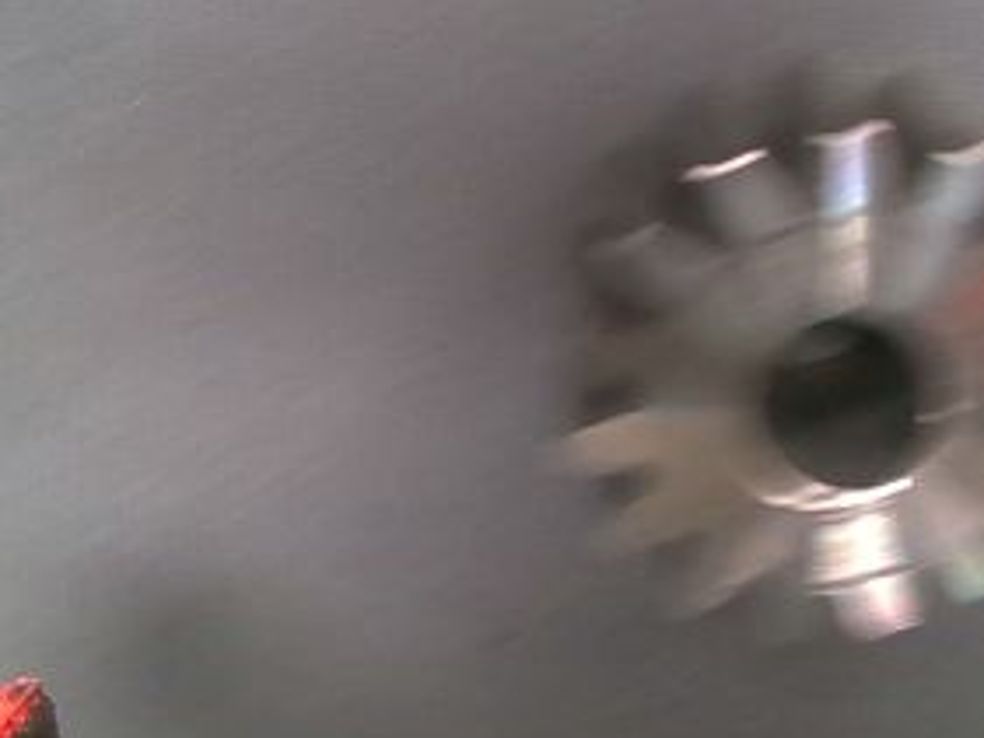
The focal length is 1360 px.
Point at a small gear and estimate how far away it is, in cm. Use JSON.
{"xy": [943, 382], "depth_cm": 11.4}
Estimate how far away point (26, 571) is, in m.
0.12
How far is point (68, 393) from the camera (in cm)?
11.7
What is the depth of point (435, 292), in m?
0.12
